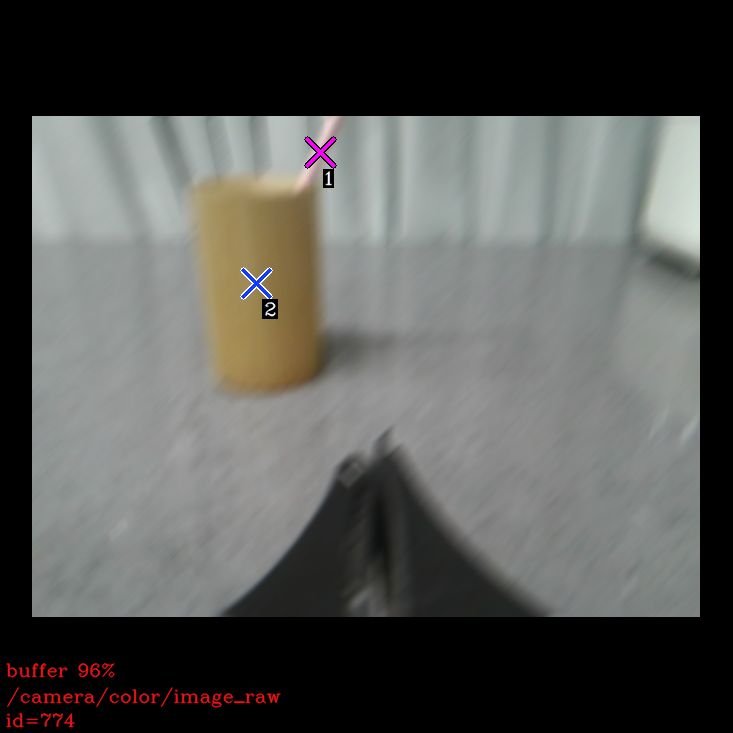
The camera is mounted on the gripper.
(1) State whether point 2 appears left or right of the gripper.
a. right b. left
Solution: b
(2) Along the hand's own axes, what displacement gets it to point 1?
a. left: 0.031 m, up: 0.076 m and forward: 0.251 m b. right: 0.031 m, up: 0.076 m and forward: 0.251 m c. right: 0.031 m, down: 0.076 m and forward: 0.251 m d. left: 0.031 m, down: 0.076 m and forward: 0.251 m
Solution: a
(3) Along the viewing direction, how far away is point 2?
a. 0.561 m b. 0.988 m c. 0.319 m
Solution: c
